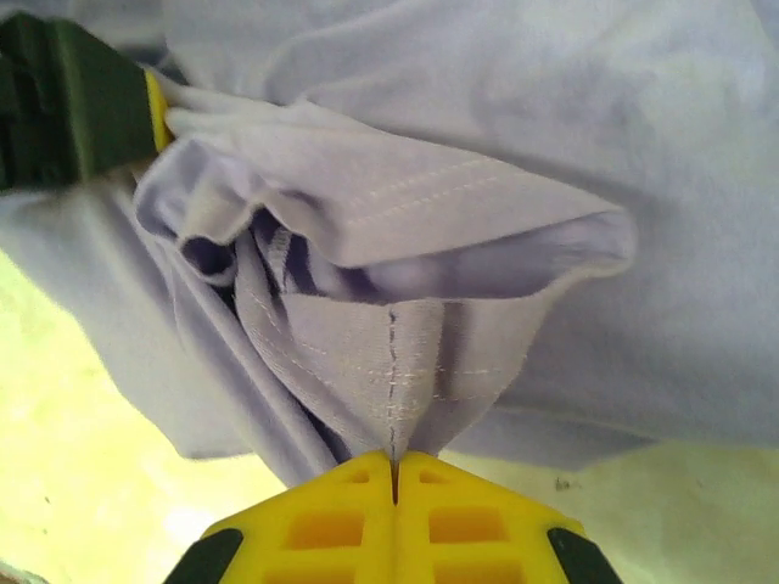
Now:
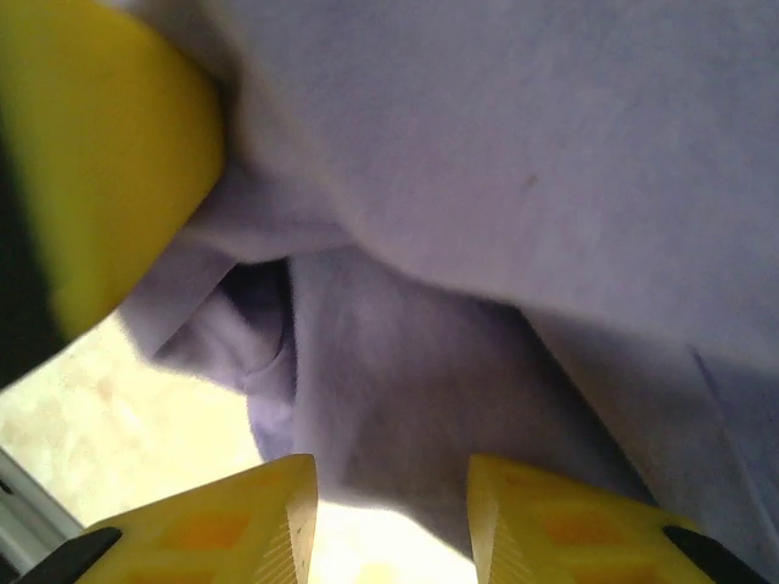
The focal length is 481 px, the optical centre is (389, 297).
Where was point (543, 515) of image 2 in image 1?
on the gripper
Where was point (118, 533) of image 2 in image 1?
on the gripper
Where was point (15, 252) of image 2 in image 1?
out of view
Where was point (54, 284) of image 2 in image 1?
out of view
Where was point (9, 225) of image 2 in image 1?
out of view
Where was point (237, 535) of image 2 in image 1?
on the gripper
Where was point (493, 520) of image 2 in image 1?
on the gripper
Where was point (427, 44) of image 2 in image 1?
out of view
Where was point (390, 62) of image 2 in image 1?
out of view
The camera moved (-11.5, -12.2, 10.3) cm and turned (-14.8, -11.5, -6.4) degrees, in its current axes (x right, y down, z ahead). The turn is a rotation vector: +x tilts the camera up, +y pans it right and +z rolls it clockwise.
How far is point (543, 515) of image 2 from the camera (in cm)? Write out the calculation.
Match in image 1: it moves with the camera, so can't triangulate
Estimated depth ~ 6.8 cm
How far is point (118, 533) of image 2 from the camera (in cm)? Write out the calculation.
Match in image 1: it moves with the camera, so can't triangulate
Estimated depth ~ 6.3 cm
